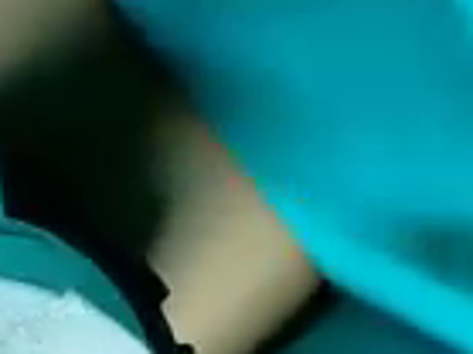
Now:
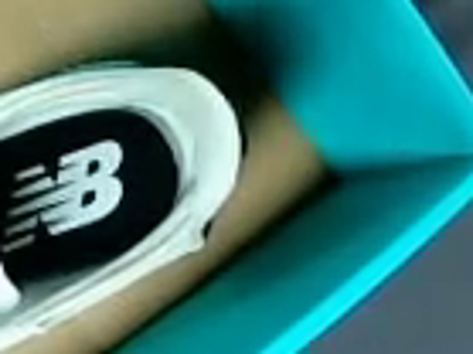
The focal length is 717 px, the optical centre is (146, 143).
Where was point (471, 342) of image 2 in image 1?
out of view
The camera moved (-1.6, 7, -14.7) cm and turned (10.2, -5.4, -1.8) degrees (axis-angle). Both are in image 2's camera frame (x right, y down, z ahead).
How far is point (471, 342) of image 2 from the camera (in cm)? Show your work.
Same point in image 1: out of view, so can't triangulate
Depth ≈ 36.4 cm
